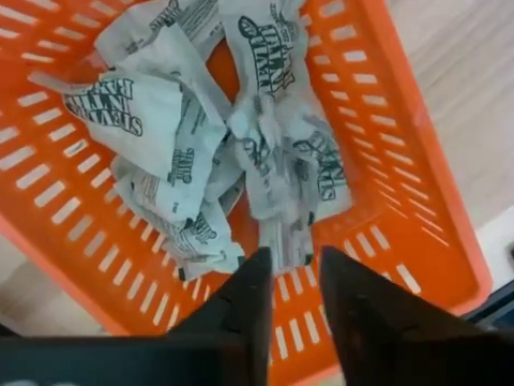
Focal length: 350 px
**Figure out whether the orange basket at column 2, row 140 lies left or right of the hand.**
left

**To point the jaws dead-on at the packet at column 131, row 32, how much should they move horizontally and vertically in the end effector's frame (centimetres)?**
left by 5.5 and up by 6.8

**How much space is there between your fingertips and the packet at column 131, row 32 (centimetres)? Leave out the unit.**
9.4

